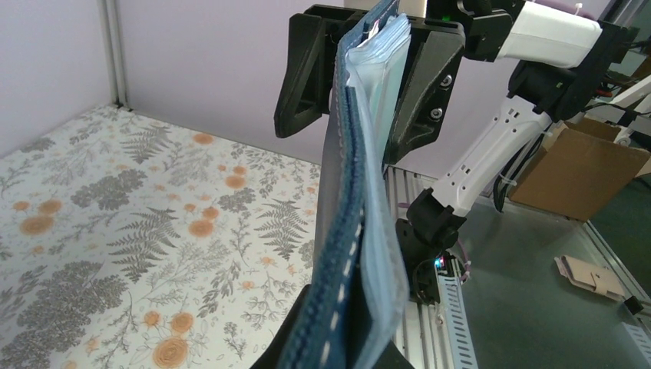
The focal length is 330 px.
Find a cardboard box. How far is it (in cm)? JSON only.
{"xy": [590, 165], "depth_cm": 80.0}
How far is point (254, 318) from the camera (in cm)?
47.7
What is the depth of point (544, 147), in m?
0.797
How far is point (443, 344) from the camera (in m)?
0.513
